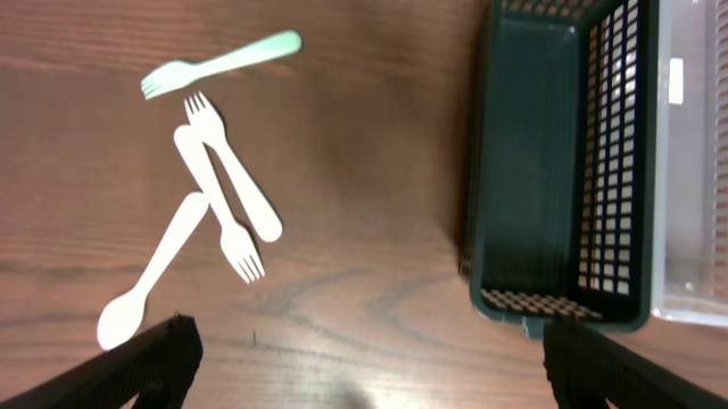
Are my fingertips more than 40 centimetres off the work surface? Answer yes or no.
no
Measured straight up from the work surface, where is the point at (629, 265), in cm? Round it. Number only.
8
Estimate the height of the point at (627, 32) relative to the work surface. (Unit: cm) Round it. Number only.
6
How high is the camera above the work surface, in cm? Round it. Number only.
35
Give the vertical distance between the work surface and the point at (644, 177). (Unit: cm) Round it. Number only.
8
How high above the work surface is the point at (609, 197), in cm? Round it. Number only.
5
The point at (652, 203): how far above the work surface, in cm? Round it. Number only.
9
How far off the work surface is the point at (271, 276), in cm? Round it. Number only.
0
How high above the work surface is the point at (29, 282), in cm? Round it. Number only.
0
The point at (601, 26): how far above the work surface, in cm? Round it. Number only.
3
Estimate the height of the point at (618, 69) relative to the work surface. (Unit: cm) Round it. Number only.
5
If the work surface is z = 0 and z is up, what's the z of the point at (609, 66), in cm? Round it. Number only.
5
